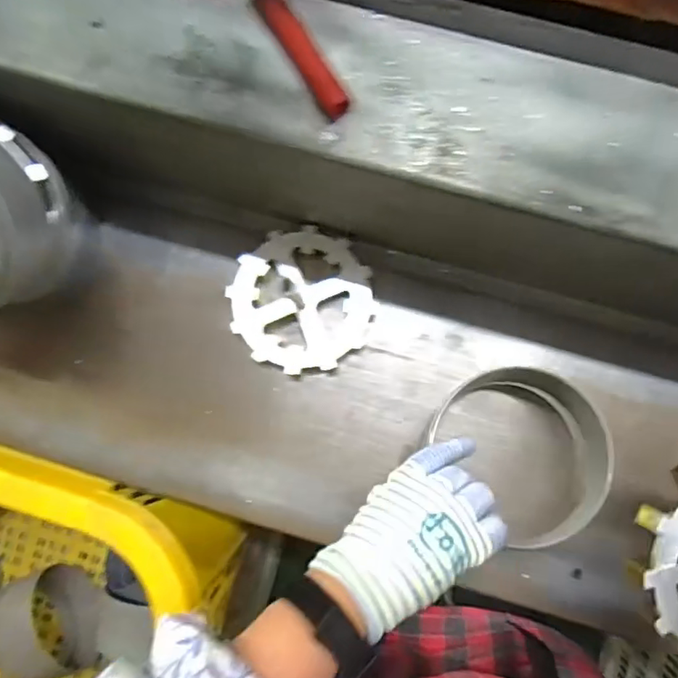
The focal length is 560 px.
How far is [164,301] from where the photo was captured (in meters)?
0.546

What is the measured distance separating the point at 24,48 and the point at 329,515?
1.307 ft

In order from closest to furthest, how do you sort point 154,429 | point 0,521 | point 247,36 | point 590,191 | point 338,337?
point 590,191 < point 247,36 < point 338,337 < point 154,429 < point 0,521

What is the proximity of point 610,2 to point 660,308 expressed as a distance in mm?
264

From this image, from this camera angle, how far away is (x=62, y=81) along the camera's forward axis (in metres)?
0.365

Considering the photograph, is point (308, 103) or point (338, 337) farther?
point (338, 337)

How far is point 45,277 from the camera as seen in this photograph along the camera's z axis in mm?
463

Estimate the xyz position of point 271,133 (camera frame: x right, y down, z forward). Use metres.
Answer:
(-0.038, -0.117, 0.344)

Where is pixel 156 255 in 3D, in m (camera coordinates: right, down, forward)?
(-0.167, -0.074, 0.544)

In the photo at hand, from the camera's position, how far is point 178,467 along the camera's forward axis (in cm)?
52.9

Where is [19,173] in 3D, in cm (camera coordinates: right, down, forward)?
(-22.1, -11.2, 42.2)

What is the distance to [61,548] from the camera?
2.640 ft

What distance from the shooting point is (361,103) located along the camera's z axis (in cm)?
33.7

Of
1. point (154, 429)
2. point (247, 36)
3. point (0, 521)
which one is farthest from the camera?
point (0, 521)

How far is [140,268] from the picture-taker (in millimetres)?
550

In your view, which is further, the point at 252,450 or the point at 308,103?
the point at 252,450

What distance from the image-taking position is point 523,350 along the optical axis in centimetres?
49.0

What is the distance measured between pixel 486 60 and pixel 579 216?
10.3 centimetres

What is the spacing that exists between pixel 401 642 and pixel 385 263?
0.396 meters

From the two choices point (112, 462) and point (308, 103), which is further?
point (112, 462)

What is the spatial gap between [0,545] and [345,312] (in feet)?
2.214

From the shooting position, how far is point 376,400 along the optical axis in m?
0.502

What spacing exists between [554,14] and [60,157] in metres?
0.361
